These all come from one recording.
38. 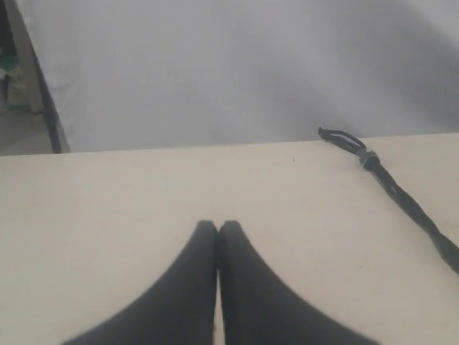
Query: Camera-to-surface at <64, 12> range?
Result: 27.7 in
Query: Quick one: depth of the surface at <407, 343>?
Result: 13.0 in
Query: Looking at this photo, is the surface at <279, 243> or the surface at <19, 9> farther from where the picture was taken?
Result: the surface at <19, 9>
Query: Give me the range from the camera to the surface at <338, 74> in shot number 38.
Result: 28.8 in
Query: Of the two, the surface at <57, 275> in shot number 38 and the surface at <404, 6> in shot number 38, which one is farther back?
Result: the surface at <404, 6> in shot number 38
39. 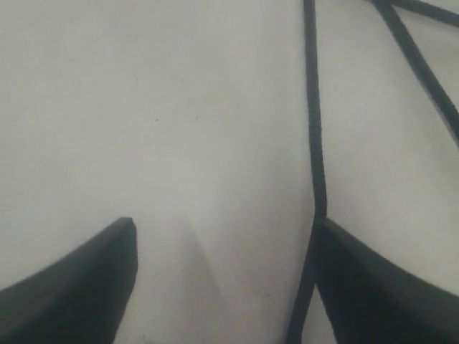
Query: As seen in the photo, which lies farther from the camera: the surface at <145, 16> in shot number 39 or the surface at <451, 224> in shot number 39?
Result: the surface at <145, 16> in shot number 39
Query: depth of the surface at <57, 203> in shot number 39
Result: 7.9 in
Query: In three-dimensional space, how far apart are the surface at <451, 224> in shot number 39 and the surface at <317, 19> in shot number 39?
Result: 5.4 in
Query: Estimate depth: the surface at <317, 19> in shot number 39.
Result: 8.5 in
